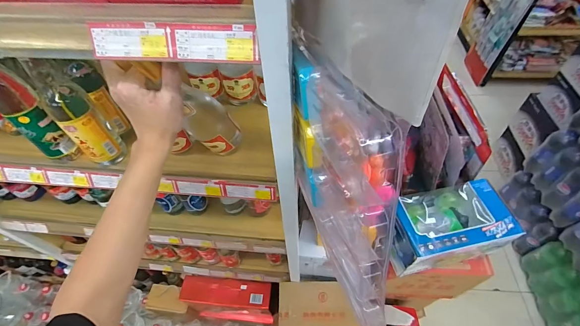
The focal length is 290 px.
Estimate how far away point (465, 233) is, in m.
0.722
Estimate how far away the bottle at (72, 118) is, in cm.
50.5
